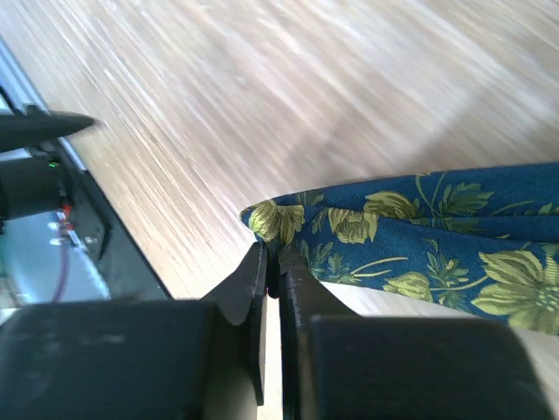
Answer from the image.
Question: From the camera, how far is point (73, 273) in m? Just the number.
Answer: 0.462

Question: Tell me the distance from the viewpoint to point (336, 118). (in m) Just the number.
Answer: 0.158

Question: What's the range from the camera to point (65, 24) in m? Just the number.
Answer: 0.304

Question: Please identify which of point (438, 111) and point (279, 140) is nearest the camera.
Answer: point (438, 111)

Question: Distance from camera: which is greater, point (240, 182) or point (337, 153)?
Answer: point (240, 182)

